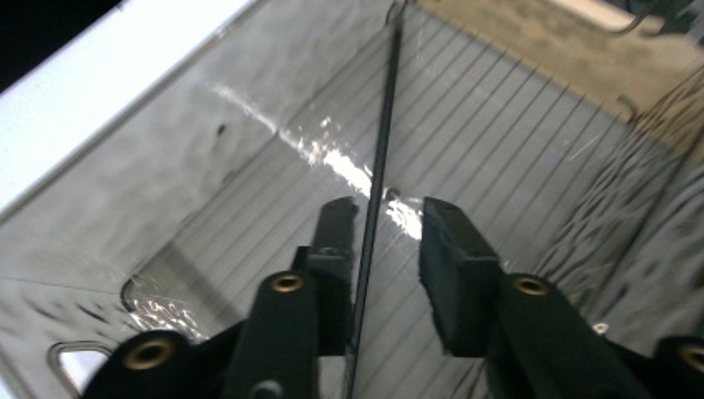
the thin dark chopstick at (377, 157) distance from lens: 196 mm
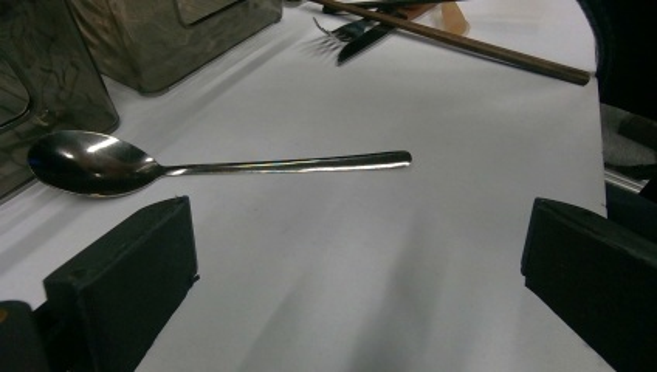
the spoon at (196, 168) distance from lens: 177 mm
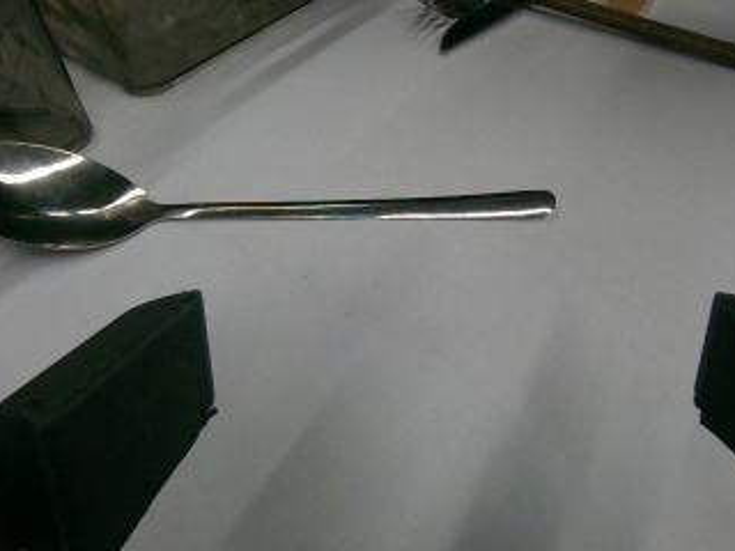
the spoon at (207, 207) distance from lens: 170 mm
